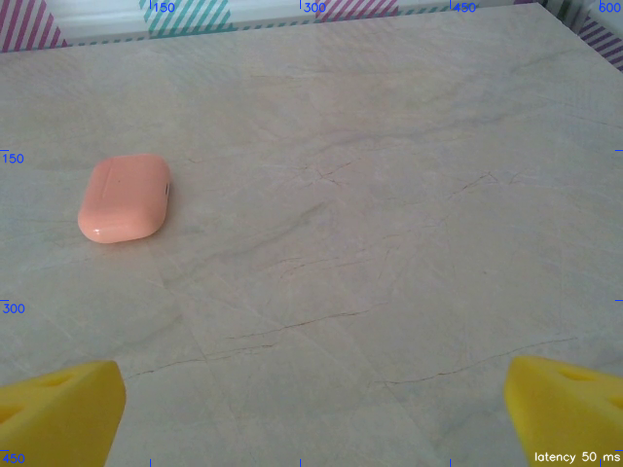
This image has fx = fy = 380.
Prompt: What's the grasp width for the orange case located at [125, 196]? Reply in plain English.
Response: It measures about 4.5 centimeters.

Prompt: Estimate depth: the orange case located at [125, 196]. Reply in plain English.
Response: It's about 20.5 centimeters away.

